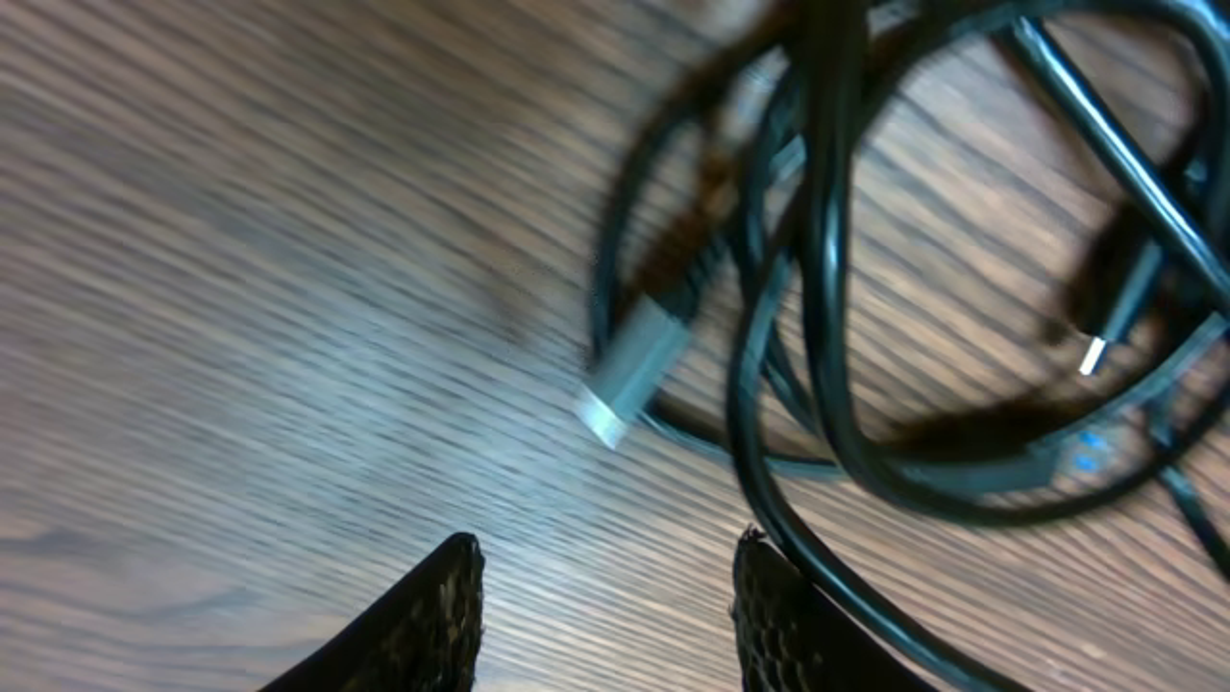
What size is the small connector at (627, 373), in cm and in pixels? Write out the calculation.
Real span ~ 2.6 cm
Endpoints: (590, 427), (669, 314)
Apparent span = sqrt((669 - 590)**2 + (427 - 314)**2) = 138 px
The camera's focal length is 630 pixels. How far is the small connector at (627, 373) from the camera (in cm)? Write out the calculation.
Depth = focal length * real span / apparent span = 630 * 2.6 / 138 = 11.9 cm
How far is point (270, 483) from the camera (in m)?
0.13
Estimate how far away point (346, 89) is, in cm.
9.8
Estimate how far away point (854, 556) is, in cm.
14.9
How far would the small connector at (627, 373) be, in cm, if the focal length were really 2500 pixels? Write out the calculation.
Depth = focal length * real span / apparent span = 2500 * 2.6 / 138 = 47.1 cm
